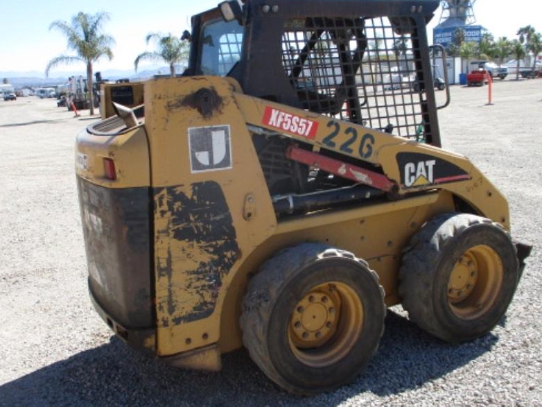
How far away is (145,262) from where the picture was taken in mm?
3462

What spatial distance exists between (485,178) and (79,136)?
311 cm

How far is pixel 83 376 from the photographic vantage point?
4.30 metres

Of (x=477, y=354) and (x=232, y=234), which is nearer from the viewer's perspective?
(x=232, y=234)

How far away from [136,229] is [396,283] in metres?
2.16

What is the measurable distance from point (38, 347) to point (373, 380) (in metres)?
2.71

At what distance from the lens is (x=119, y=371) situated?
4.33 meters

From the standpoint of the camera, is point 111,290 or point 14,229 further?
point 14,229

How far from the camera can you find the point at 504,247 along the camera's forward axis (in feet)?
15.1

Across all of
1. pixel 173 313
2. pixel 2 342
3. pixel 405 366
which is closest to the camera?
pixel 173 313

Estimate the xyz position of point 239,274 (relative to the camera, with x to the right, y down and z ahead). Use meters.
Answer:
(-0.20, 0.46, 3.84)

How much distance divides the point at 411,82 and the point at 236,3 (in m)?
1.57

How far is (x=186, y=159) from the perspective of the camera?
3448 mm

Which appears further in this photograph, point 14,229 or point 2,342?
point 14,229

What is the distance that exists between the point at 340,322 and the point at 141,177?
168 cm

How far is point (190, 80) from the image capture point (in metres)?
3.41

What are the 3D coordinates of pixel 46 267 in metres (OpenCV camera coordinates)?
(-2.58, 0.74, 6.95)

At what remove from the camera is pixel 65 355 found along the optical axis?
4699 mm

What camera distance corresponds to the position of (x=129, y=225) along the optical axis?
3.40 metres

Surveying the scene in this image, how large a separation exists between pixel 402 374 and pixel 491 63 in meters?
69.9

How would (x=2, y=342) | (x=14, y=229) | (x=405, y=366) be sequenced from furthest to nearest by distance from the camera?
(x=14, y=229), (x=2, y=342), (x=405, y=366)

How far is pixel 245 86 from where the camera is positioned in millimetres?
3831

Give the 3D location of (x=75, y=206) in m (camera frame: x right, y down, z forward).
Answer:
(-3.21, 0.06, 9.94)
